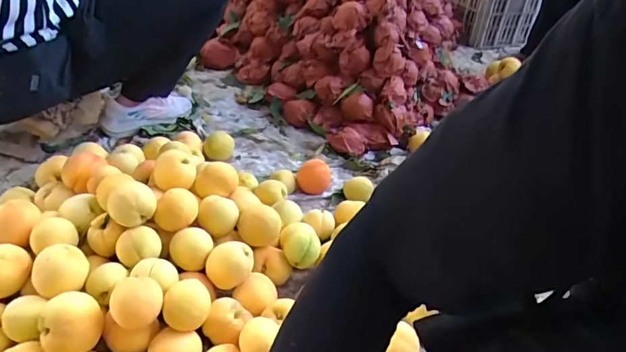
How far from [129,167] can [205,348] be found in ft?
1.296

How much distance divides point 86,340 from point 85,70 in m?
0.553

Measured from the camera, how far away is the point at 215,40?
143.1cm

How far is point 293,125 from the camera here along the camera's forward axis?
4.282ft

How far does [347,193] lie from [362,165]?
0.195 m

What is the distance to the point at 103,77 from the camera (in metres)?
0.977

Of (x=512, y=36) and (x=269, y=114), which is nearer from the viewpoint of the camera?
(x=269, y=114)

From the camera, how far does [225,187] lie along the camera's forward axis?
0.847 meters

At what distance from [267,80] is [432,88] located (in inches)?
19.40

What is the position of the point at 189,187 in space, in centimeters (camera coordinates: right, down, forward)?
(-22.4, 2.0, 84.0)

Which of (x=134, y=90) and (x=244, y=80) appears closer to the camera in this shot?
(x=134, y=90)

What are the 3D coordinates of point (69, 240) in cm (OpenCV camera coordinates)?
(-38.4, 10.2, 73.1)

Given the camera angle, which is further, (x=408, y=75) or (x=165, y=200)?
(x=408, y=75)

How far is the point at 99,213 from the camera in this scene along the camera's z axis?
0.780m

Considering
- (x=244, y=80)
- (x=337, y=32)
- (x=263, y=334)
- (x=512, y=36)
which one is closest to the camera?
(x=263, y=334)

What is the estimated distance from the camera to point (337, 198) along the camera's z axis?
1.027 meters

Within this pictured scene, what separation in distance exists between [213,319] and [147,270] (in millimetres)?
123

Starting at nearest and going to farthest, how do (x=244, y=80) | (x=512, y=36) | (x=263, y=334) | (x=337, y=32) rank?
(x=263, y=334)
(x=337, y=32)
(x=244, y=80)
(x=512, y=36)

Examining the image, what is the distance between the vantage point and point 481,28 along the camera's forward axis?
1.939 meters

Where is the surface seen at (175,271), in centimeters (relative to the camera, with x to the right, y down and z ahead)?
(-21.0, 14.6, 70.6)

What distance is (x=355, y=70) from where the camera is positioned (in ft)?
4.065

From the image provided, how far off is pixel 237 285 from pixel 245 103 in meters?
0.719

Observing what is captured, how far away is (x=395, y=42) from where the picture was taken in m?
1.195
